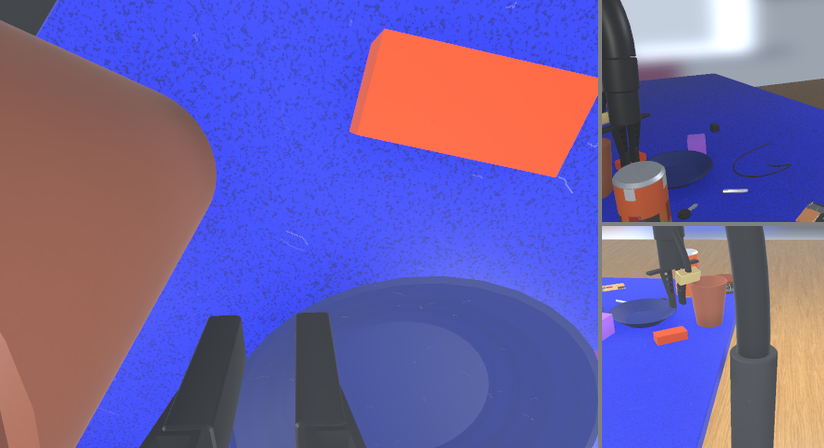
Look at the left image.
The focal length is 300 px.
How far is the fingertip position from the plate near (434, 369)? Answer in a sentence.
Measured from the fingertips, the plate near (434, 369) is 9.8 centimeters away.
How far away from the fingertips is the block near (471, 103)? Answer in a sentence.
Measured at the fingertips, my distance to the block near (471, 103) is 9.5 centimeters.
